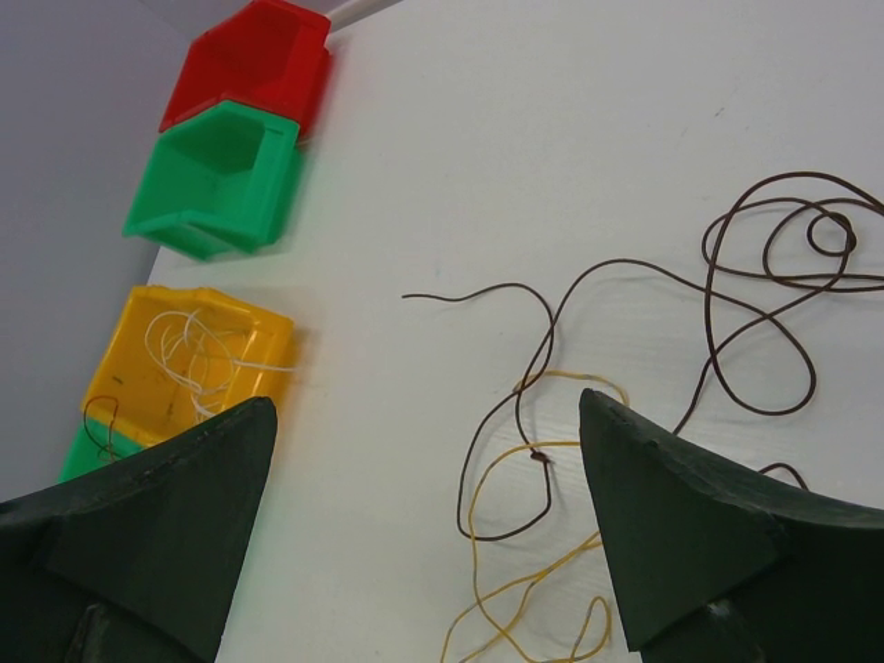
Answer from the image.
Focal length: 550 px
Prompt: how far forward must the claw go to be level with the yellow plastic bin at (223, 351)
Round it. Spell it out.
Response: twenty-three centimetres

Prompt: What's the sideways correction so the jaws line up with the yellow plastic bin? Round it. Spell it out.
Response: left by twenty centimetres

